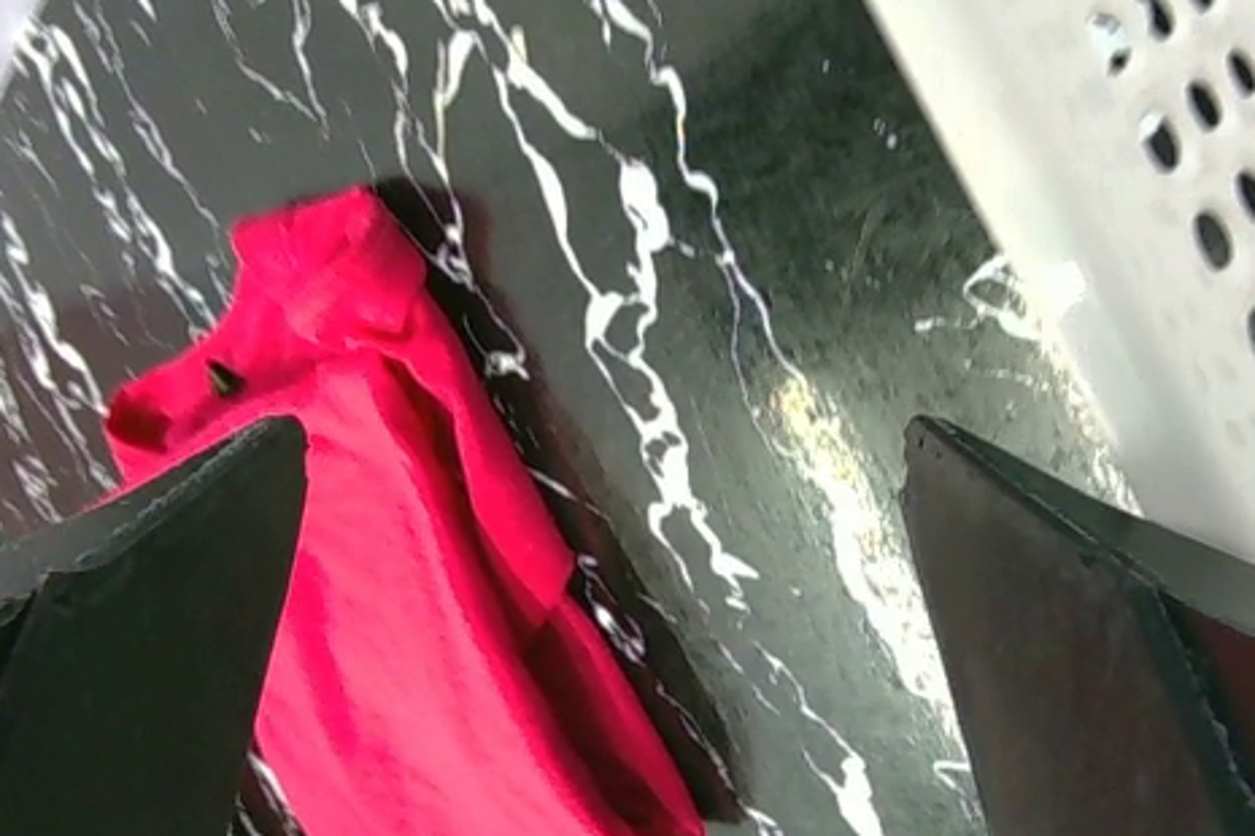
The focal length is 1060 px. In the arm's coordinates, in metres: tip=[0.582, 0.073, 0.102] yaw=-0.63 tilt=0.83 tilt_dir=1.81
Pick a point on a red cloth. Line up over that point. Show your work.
Red cloth: at (457, 737)
Going straight down, the gripper lands at: (882, 274)
Gap right in the picture ≈ -0.105 m
Gap up in the picture ≈ -0.158 m
Picture right, in the arm's axes = (cos(yaw), sin(yaw)) = (cos(-0.63), sin(-0.63)) = (0.808, -0.589)
Picture up, in the arm's axes = (-sin(yaw), cos(yaw)) = (0.589, 0.808)
Move = gap right × picture right + gap up × picture up = -0.105 × (0.808, -0.589) + (-0.158) × (0.589, 0.808) = (-0.178, -0.066) m
New position = tip + move = (0.582, 0.073) + (-0.178, -0.066) = (0.404, 0.007) m
Length of the move = √((-0.178)² + (-0.066)²) = 0.190 m
Lined up to begin with (within 0.02 m)? 0.190 ≥ 0.02, so no
